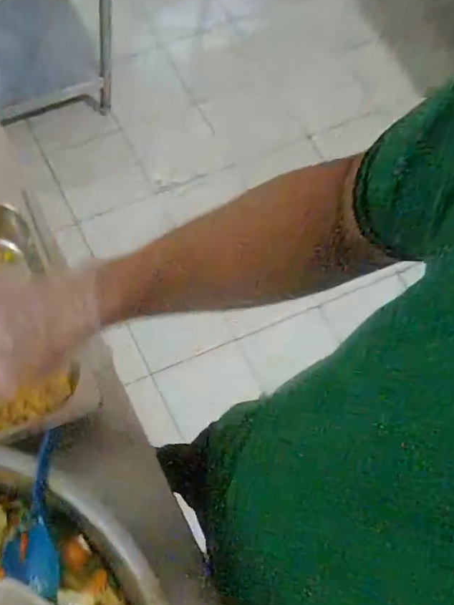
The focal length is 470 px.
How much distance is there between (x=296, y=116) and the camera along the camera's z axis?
2.125 meters

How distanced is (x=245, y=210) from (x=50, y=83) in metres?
1.852

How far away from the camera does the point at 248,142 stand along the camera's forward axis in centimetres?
214.5

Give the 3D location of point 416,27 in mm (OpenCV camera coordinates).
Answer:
(537, -781, 2009)

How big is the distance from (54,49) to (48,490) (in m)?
1.908

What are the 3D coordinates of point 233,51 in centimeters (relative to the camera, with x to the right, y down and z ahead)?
(-2.7, -81.9, 206.9)

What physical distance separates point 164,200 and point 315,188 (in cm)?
150.4

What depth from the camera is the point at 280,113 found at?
6.992 ft

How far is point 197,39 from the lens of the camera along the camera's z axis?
2.073 metres

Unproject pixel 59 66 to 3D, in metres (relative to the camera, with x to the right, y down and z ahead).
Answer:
(-0.647, -0.808, 1.946)

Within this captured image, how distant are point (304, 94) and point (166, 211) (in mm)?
633

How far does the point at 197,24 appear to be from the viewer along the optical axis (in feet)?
6.736

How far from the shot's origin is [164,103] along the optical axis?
204.4cm

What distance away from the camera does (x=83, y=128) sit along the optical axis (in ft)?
6.220

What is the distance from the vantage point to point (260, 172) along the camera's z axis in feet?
7.000

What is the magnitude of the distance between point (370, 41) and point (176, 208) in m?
0.759

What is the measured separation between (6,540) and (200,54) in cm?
203.3

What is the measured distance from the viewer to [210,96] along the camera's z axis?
214.9 centimetres
